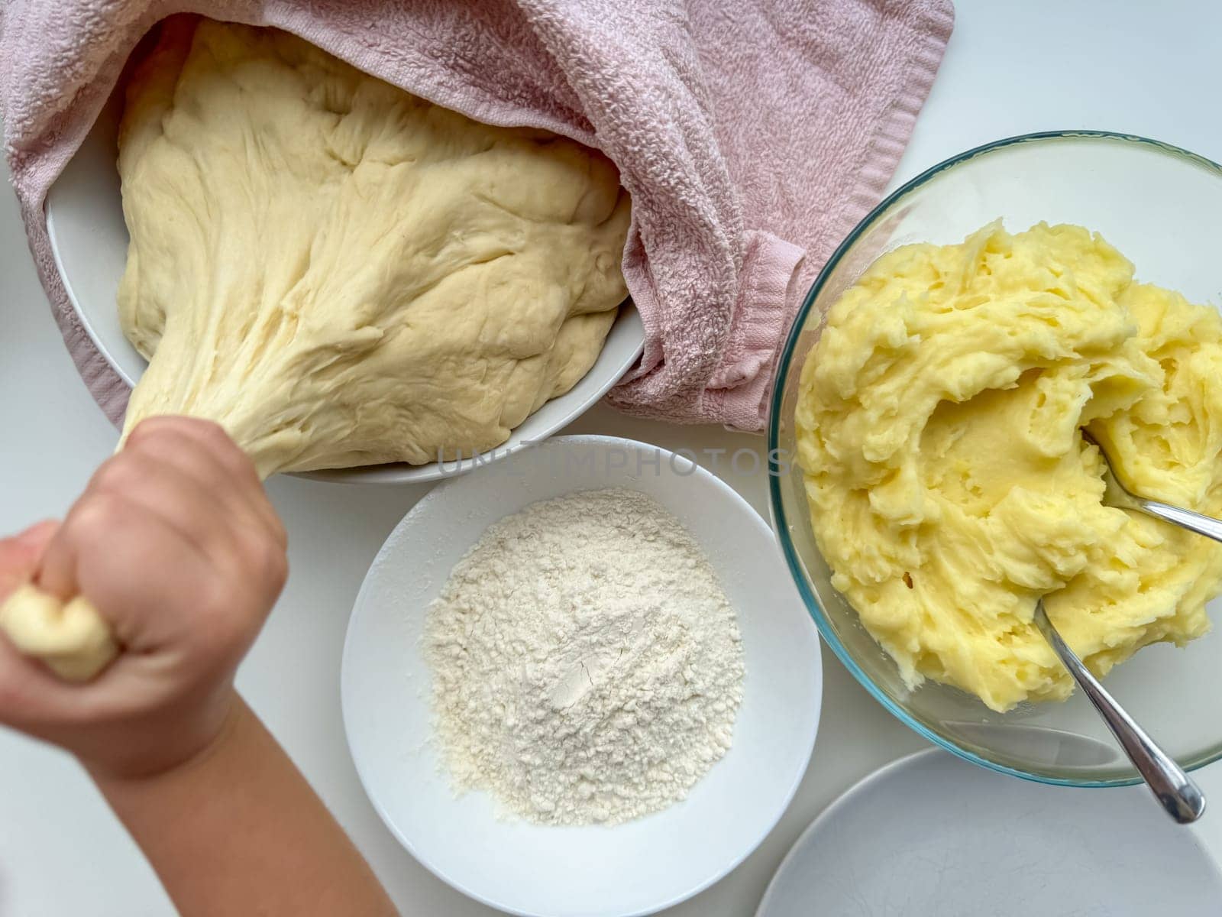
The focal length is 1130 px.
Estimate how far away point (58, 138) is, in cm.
45.3
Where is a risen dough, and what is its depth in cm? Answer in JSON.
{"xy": [350, 254], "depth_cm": 43.1}
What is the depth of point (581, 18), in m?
0.423
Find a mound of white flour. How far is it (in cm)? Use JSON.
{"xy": [583, 660], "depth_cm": 50.0}
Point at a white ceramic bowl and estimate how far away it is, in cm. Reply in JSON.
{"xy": [105, 262], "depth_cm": 47.4}
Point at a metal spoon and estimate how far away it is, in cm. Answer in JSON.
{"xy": [1130, 735], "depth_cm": 41.3}
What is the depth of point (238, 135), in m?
0.449
